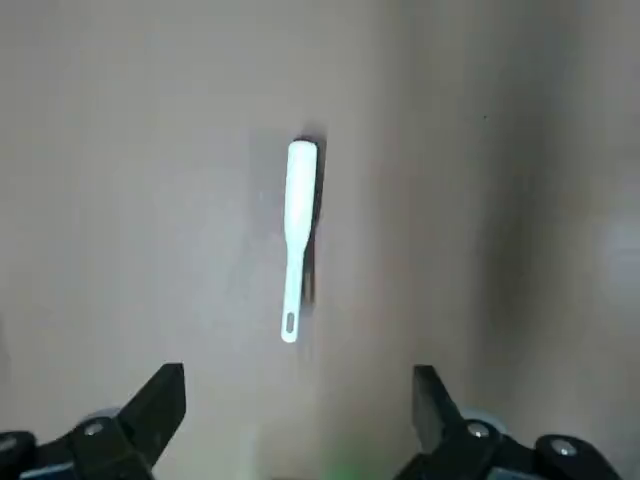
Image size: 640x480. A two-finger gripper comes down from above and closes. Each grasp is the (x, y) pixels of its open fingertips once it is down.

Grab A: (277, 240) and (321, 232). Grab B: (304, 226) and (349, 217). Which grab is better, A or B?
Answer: A

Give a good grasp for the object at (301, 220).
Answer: [[279, 234], [315, 238]]

